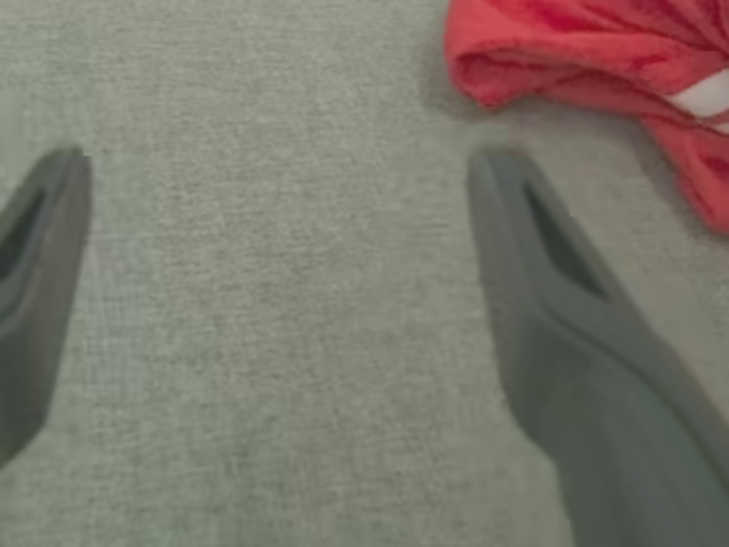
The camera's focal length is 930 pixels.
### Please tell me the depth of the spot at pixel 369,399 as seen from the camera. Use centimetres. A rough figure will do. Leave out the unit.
20

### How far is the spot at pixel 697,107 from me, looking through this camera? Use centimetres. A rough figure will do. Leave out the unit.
26

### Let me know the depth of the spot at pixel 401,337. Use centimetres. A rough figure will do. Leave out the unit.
21

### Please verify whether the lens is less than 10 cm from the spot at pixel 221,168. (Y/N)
N

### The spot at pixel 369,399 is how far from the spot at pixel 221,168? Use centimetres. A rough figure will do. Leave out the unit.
7

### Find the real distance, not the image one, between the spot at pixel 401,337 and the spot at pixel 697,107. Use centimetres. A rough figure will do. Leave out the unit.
11

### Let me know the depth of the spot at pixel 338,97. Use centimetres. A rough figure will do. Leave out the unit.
27

